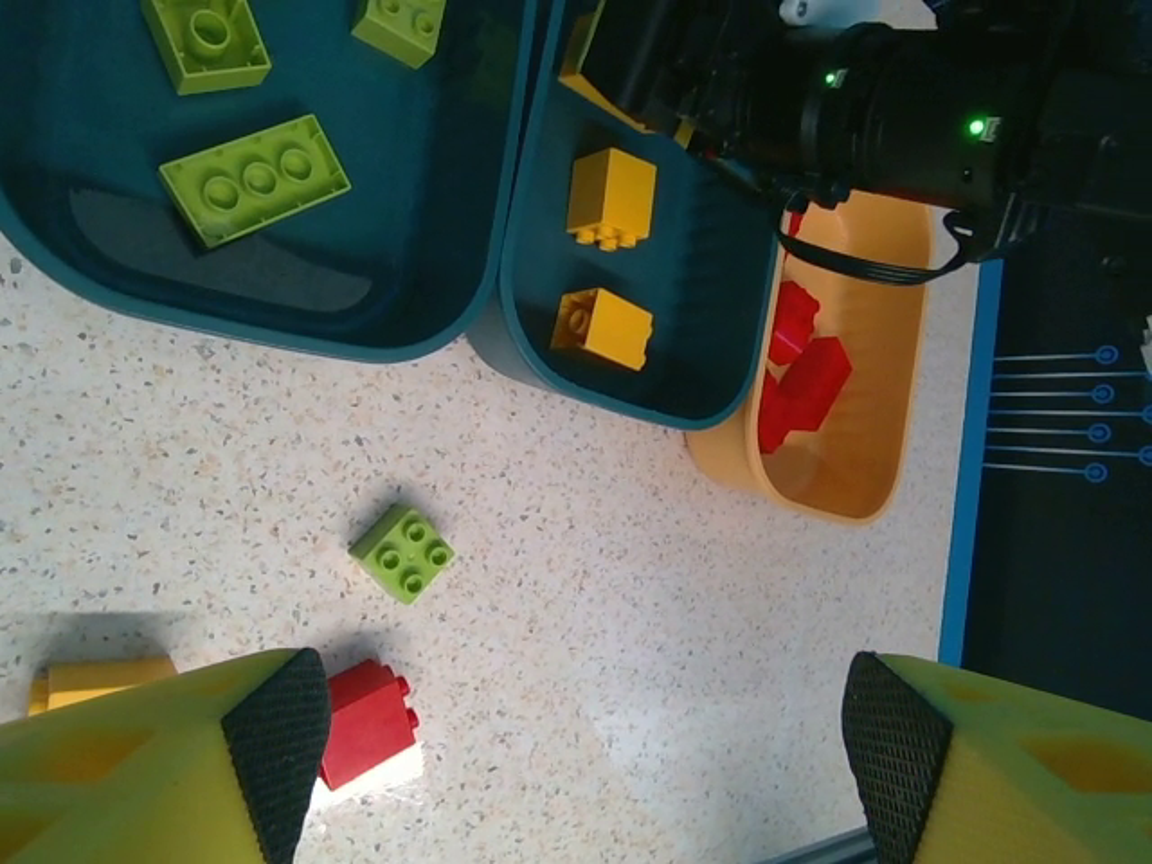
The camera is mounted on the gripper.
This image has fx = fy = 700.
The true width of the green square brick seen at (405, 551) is 4 centimeters.
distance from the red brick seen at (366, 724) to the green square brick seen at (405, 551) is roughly 7 centimeters
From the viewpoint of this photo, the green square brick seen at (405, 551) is 31 centimeters away.
